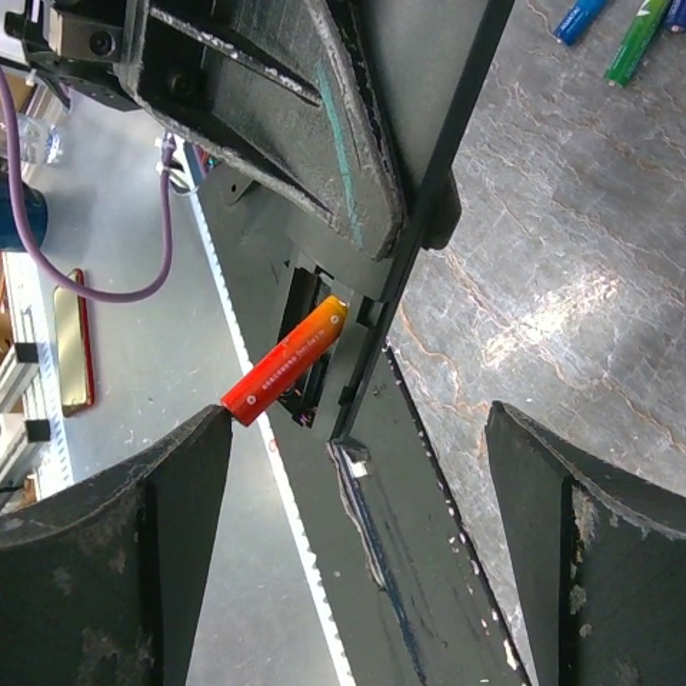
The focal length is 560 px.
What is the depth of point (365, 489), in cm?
33.4
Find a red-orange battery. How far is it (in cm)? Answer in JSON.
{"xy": [319, 329], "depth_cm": 15.1}
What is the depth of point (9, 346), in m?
2.52
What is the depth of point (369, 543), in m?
0.33
